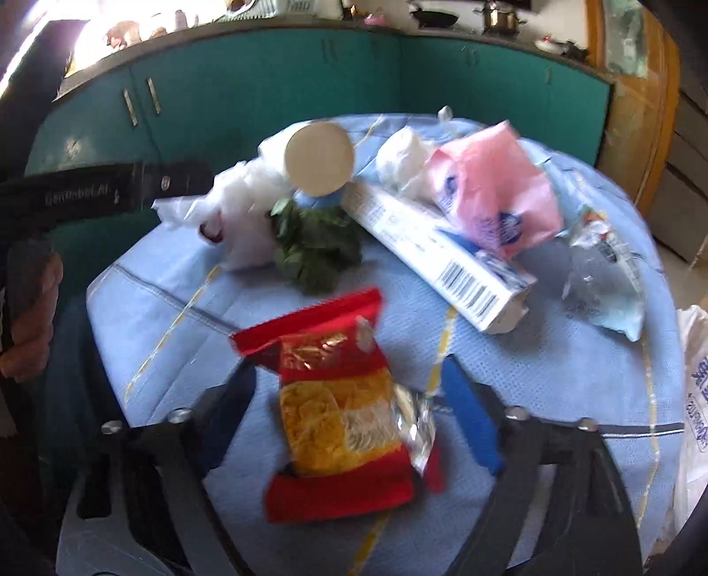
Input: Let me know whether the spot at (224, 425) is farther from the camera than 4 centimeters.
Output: yes
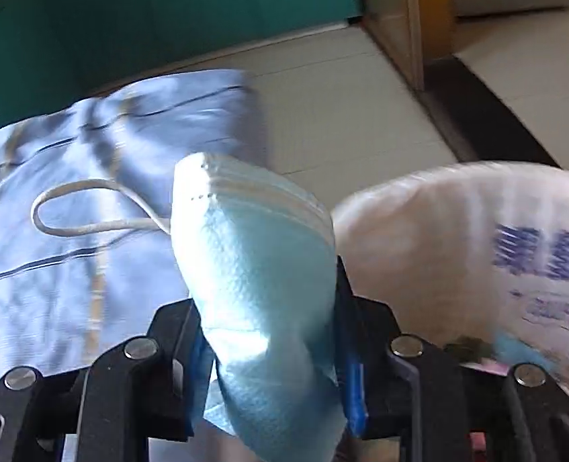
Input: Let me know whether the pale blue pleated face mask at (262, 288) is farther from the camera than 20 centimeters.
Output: no
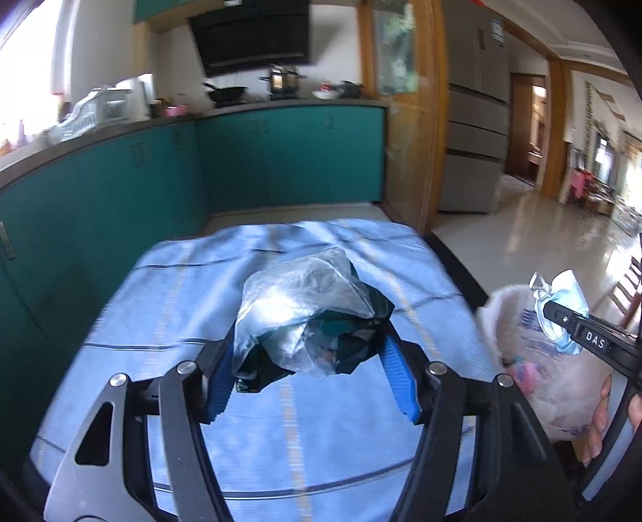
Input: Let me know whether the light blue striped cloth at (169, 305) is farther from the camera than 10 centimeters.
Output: yes
